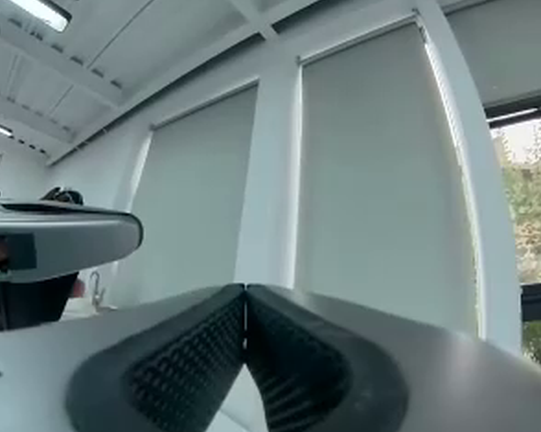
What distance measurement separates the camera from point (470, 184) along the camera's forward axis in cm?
91.0

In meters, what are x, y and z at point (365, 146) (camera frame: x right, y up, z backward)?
(0.449, 0.312, -1.248)

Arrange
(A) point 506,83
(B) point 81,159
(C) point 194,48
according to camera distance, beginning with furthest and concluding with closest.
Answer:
(B) point 81,159 → (C) point 194,48 → (A) point 506,83

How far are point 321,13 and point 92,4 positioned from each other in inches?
64.26

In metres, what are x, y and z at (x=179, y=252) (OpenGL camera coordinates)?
(-0.575, -0.250, -1.773)

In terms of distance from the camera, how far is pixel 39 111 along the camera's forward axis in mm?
2694

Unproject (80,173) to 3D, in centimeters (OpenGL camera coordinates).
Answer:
(-232.2, 40.8, -296.6)

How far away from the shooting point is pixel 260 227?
1295 millimetres

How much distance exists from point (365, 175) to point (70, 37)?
8.059 ft

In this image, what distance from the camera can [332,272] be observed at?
1.232 m

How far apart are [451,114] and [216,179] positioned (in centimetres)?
134.5

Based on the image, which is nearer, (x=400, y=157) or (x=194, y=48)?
(x=400, y=157)

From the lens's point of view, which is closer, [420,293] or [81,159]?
[420,293]

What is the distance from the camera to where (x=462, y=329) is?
88.1 cm

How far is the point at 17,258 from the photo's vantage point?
0.115 m

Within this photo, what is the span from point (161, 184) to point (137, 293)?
32.66 inches

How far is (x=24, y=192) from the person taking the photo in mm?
3758

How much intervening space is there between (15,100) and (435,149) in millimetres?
4220

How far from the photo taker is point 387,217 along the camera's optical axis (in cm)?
113.3

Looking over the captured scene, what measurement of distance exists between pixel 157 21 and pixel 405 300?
2212 mm

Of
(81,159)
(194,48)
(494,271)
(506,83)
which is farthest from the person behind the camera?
(81,159)

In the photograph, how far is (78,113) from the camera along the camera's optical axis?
2.728 metres
